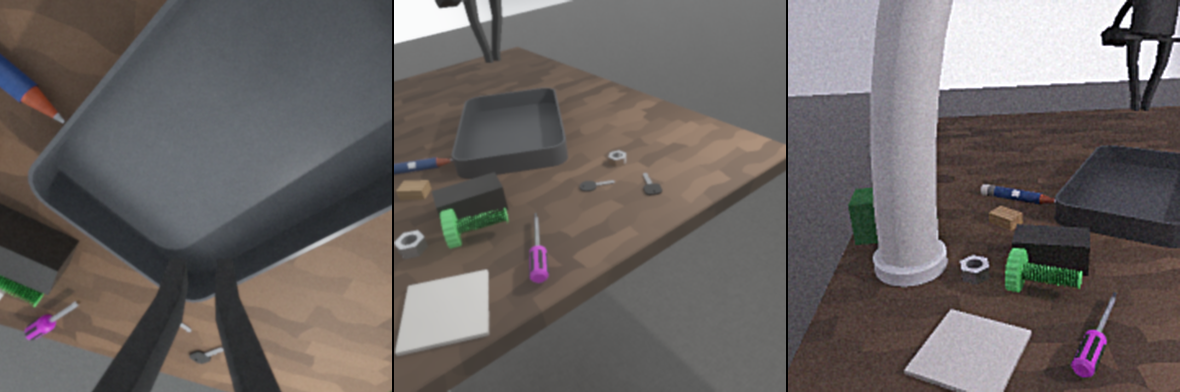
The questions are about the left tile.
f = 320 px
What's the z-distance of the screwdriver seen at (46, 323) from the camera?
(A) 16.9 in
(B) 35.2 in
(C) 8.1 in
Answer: (A) 16.9 in
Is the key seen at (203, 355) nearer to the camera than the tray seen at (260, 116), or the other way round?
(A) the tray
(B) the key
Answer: (A) the tray
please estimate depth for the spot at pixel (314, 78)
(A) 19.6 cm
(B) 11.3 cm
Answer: (A) 19.6 cm
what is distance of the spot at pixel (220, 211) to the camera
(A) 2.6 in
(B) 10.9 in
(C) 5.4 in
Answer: (B) 10.9 in
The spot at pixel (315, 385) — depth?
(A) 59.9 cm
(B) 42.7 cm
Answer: (B) 42.7 cm
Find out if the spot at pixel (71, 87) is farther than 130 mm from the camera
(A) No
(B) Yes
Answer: (B) Yes
